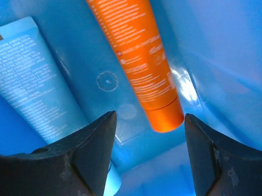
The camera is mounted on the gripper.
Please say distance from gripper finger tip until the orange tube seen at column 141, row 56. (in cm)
5.4 centimeters away.
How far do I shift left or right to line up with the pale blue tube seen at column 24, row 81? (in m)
My estimate is 0.082 meters to the left.
